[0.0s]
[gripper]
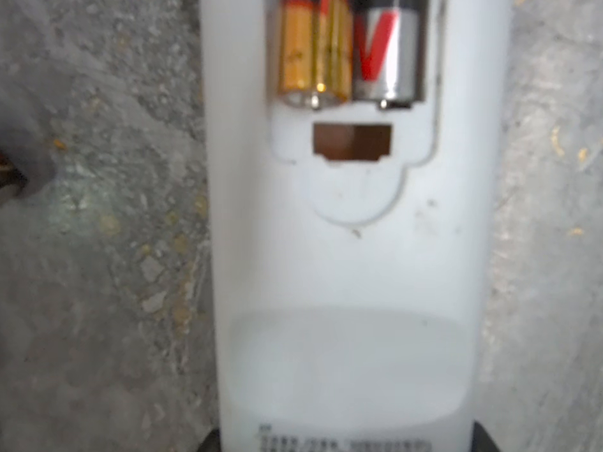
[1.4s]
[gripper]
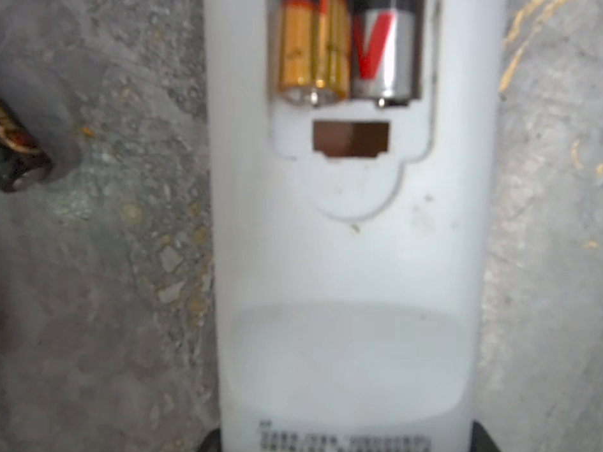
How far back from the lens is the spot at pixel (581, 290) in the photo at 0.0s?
About 8.4 cm.
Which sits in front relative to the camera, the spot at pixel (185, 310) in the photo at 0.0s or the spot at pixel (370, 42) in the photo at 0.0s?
The spot at pixel (370, 42) in the photo at 0.0s.
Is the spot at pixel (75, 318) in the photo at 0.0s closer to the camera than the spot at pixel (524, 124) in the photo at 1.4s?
Nope.
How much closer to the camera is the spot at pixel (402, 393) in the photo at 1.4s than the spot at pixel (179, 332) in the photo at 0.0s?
2.4 cm.
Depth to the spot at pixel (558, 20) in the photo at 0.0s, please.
About 7.3 cm.
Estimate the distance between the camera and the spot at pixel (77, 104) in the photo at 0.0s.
About 8.8 cm.
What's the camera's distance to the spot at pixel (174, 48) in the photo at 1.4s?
About 8.5 cm.
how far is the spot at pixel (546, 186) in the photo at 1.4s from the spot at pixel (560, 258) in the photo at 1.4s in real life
About 1.5 cm.
